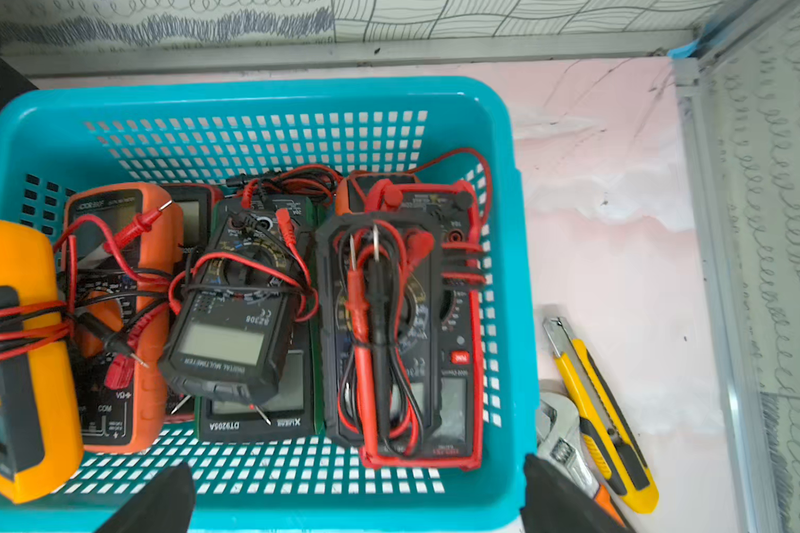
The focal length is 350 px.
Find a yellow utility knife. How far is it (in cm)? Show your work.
Pixel: (610, 441)
Edge pixels: (580, 424), (617, 405)
Apparent span = √((617 − 580)² + (424 − 405)²) = 42 px
Real span ≈ 3.4 cm
Depth = focal length × real span ÷ apparent span = 350 × 3.4 ÷ 42 = 28.3 cm
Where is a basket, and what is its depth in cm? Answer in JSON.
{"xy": [70, 141], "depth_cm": 26.3}
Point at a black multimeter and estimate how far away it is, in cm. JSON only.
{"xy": [228, 343], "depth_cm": 19.8}
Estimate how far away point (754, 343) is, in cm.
35.5
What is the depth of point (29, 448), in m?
0.187
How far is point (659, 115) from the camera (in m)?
0.341
